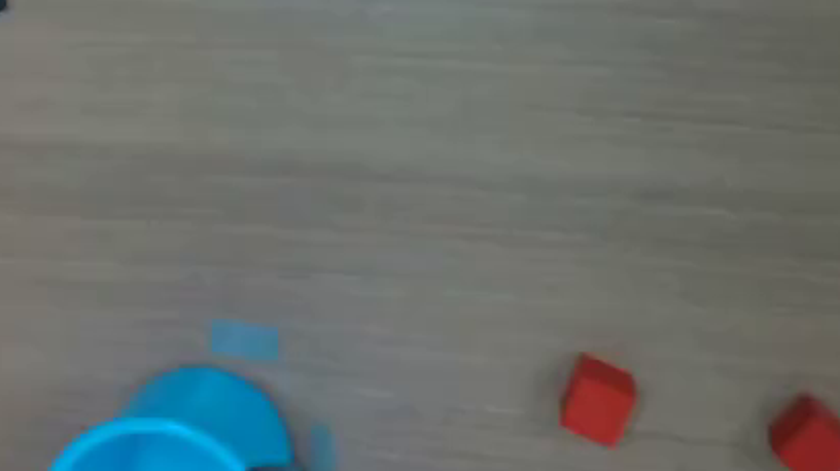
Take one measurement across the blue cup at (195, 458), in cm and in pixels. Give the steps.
Physical span ≈ 10.1 cm
Edge pixels: (58, 458), (291, 458)
Span in the image = 291 - 58 = 233 px
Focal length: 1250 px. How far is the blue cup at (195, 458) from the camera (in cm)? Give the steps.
Distance from the camera = focal length · physical span / span in the image = 1250 · 10.1 / 233 = 54.2 cm
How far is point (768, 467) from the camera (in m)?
0.56
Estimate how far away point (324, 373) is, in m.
0.58
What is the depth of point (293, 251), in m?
0.57
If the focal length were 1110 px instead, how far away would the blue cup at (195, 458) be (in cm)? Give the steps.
Distance from the camera = focal length · physical span / span in the image = 1110 · 10.1 / 233 = 48.1 cm
